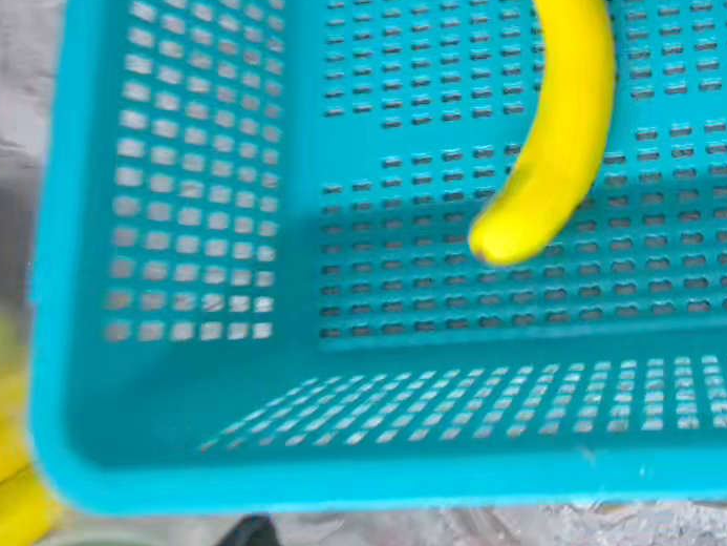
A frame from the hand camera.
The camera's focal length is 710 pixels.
**In this picture, how far from the camera is the spot at pixel (265, 213)?**
34.5 cm.

**Give the 3D distance separating the spot at pixel (265, 213) and the spot at pixel (417, 480).**
16.5 cm.

**Depth reading at the spot at pixel (213, 148)?**
32.3 cm.

**The spot at pixel (92, 271) and the spot at pixel (469, 134): distance?**
15.5 cm.

**Estimate the true distance between the spot at pixel (213, 148) and the spot at pixel (709, 331).**
22.0 cm.

